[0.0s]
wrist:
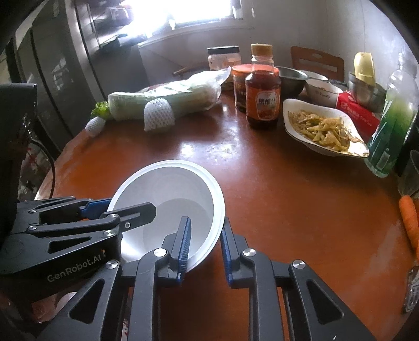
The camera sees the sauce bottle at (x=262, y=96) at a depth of 221 mm.
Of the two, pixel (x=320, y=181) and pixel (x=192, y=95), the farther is pixel (x=192, y=95).
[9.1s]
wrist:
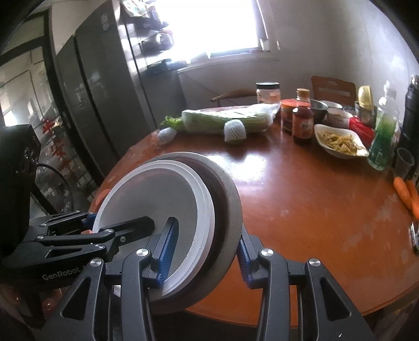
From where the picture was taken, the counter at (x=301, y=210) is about 240 mm away.
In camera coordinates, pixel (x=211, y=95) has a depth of 1349 mm.
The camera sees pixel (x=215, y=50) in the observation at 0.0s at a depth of 343 mm.
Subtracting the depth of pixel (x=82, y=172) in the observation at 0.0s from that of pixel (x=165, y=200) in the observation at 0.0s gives -108 mm.
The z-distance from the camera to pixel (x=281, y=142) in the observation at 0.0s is 241 mm.
